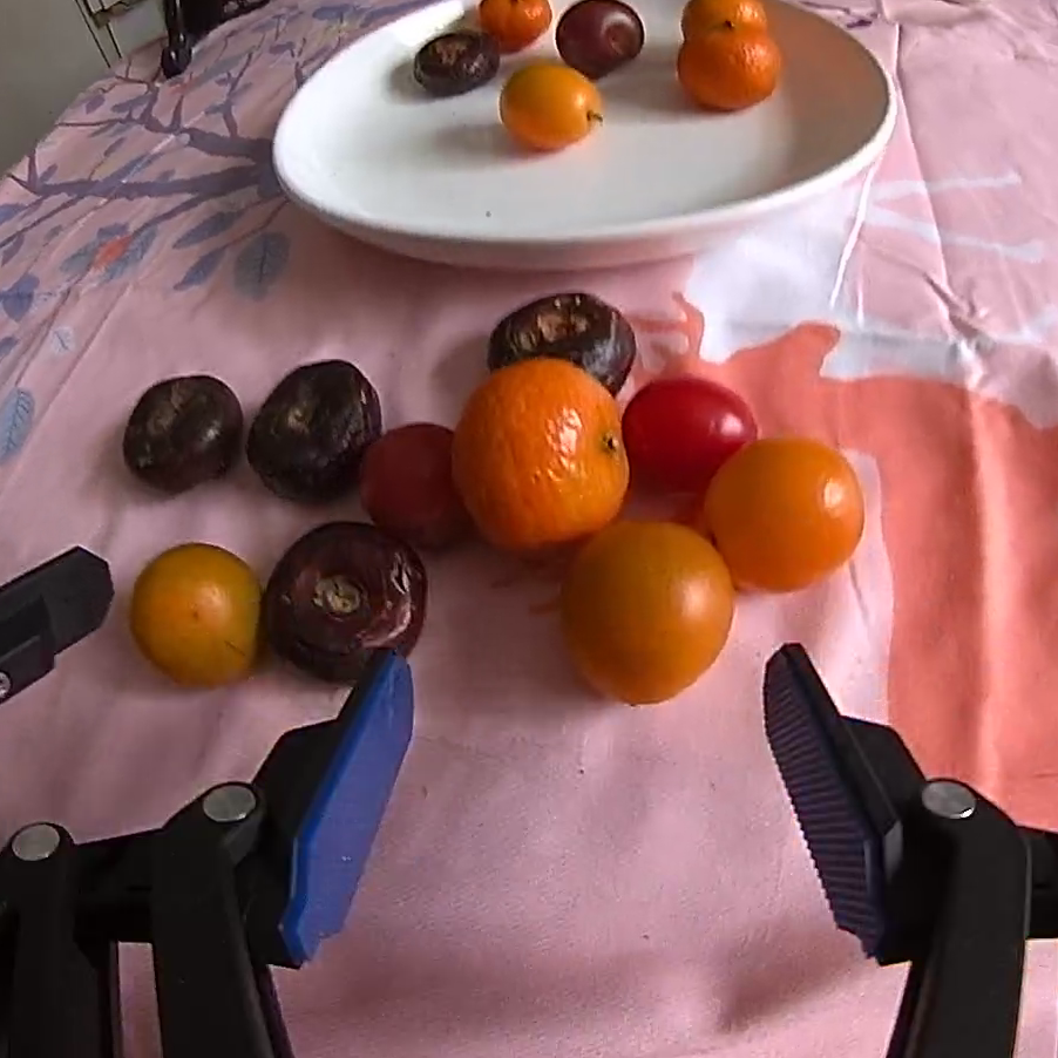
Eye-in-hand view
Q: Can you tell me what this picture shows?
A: A gripper with blue-padded fingers is open over a pink patterned tablecloth scattered with orange, red and dark purple fruit, with a white plate holding more fruit behind.
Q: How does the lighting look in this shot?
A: Soft, fairly dim indoor light
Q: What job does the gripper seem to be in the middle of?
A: Probably moving fruit onto the plate
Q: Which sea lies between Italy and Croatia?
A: The Adriatic Sea lies between Italy and Croatia.
Q: distance from camera to the white plate near (393, 170)? Answer in m. Tell me briefly.
A: The depth at the white plate near (393, 170) is 0.275 m.
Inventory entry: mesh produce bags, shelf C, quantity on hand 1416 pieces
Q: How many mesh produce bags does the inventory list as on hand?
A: The inventory lists 1416 pieces on hand.
